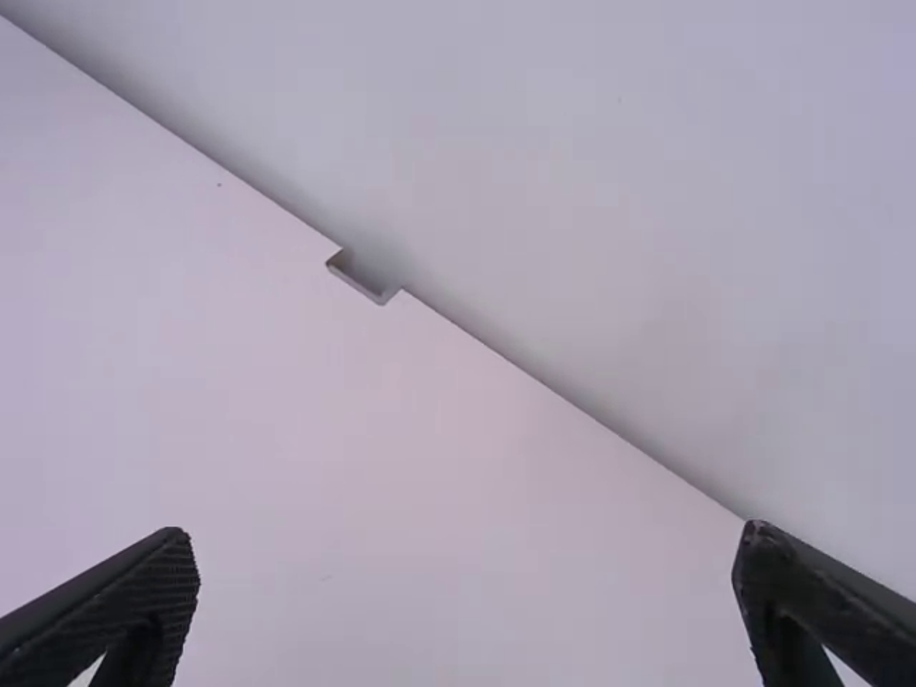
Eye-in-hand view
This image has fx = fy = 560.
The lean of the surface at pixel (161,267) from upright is 90 deg.
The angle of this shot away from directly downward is 42 deg.
